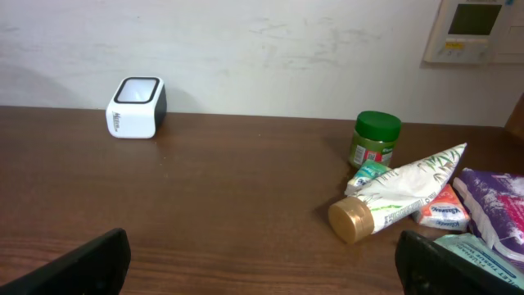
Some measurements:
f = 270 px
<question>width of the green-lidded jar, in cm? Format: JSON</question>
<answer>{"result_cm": 6.3}</answer>
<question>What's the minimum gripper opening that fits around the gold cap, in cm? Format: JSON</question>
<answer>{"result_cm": 4.7}</answer>
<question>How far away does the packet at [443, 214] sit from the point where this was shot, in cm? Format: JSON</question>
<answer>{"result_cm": 32.3}</answer>
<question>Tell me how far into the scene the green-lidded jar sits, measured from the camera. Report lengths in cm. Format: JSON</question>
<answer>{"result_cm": 39.6}</answer>
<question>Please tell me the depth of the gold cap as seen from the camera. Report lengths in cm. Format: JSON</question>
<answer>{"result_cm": 28.6}</answer>
